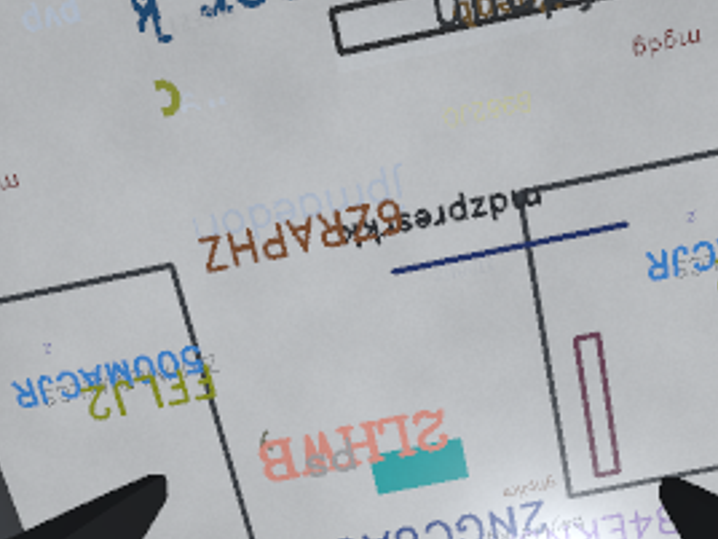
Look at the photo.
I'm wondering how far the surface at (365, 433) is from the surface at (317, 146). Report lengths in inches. 2.4 in
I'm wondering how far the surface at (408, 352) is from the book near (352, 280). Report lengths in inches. 0.8 in
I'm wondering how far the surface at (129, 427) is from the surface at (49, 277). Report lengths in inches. 1.4 in
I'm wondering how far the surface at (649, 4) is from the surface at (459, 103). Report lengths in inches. 1.6 in
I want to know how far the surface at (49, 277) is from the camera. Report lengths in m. 0.138 m
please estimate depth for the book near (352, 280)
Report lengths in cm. 13.1 cm
